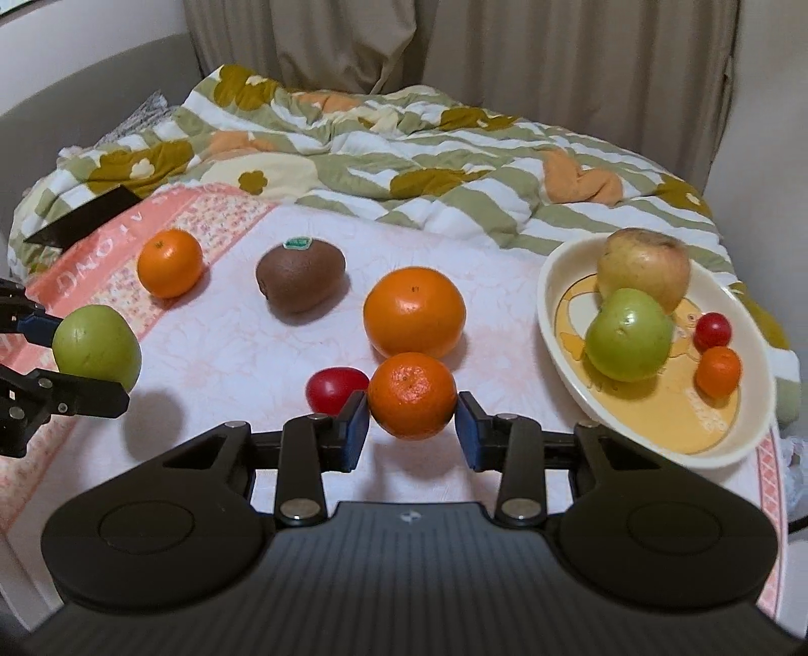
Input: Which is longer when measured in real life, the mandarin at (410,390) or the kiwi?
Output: the kiwi
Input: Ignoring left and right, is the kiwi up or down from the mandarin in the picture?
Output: up
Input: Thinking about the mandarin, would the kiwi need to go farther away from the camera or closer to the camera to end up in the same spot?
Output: closer
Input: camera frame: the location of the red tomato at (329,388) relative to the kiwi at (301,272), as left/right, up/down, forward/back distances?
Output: 0.028 m to the right, 0.064 m down, 0.048 m back
